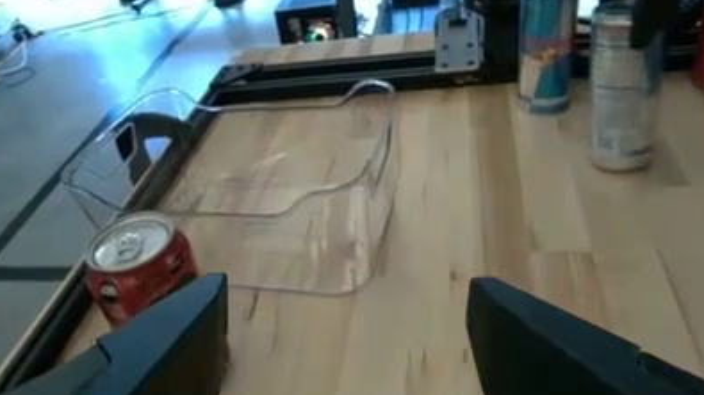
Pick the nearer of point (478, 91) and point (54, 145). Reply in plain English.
Going with point (478, 91).

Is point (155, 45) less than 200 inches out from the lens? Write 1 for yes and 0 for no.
1

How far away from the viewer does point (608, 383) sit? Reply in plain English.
2.7 inches, roughly.

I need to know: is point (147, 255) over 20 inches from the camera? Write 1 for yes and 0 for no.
0

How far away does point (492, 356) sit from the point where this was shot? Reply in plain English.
3.8 inches or so.

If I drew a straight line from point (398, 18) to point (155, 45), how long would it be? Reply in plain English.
Roughly 62.7 inches.

